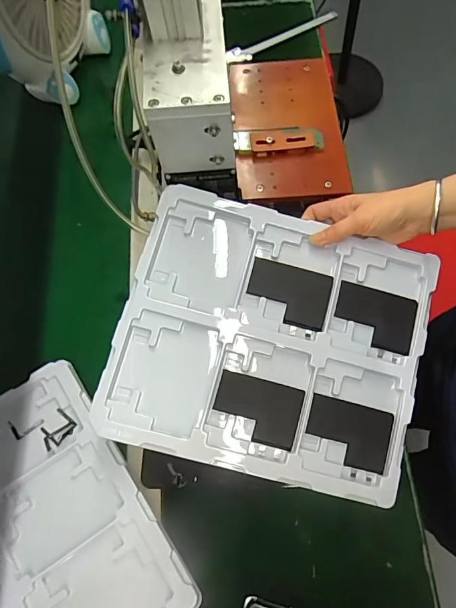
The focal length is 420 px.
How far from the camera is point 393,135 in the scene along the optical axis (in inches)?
76.41

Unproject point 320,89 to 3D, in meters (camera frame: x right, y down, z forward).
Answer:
(0.125, -0.283, 0.582)

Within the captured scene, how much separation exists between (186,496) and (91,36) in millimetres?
780

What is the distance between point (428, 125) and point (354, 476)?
200.2 centimetres

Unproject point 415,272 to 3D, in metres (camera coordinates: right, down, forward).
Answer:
(0.214, -0.035, 0.469)

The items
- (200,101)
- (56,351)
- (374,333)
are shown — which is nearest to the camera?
(200,101)

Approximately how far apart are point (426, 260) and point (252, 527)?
1.186 ft

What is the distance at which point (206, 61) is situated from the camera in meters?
0.43

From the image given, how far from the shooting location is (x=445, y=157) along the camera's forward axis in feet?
6.58

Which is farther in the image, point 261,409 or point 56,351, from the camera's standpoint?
point 56,351

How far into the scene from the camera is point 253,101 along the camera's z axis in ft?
1.92

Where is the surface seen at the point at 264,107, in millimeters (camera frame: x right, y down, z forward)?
(50, -257, 582)

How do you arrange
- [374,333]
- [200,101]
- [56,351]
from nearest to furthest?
1. [200,101]
2. [374,333]
3. [56,351]

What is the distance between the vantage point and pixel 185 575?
394 millimetres

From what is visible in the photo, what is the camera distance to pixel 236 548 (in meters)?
0.46

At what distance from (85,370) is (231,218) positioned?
28.1 centimetres

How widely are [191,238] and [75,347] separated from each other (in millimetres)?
247

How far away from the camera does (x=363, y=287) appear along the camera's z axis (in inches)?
18.32

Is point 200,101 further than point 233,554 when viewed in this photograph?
No

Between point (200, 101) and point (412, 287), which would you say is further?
point (412, 287)

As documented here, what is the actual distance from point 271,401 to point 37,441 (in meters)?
0.27

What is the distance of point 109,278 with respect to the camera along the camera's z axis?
0.64 meters

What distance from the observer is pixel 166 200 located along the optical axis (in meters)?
0.48
